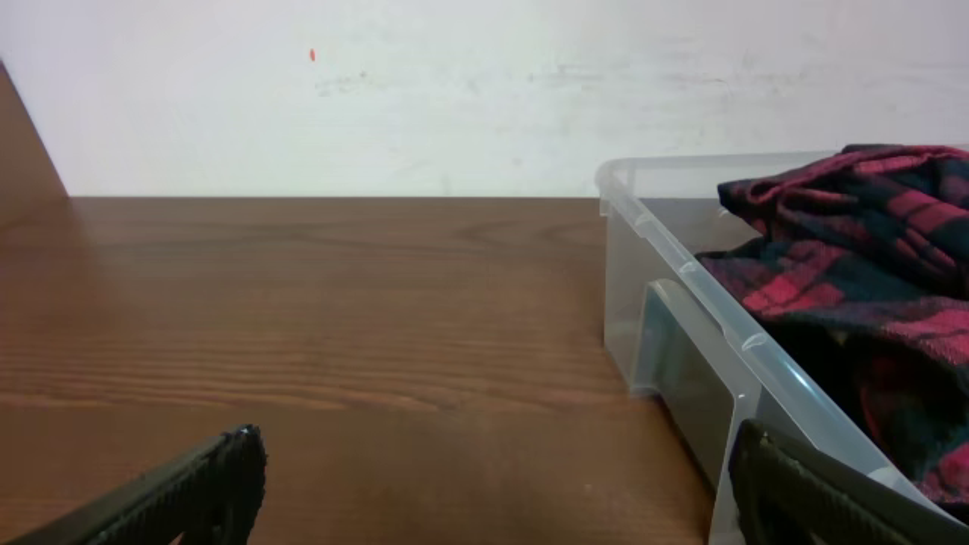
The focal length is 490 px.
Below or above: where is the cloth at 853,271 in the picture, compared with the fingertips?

above

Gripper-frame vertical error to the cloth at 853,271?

down: 2.9 cm

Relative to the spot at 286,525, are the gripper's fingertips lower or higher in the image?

higher

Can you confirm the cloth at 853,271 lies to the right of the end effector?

yes

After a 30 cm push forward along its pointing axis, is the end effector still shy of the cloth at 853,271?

no

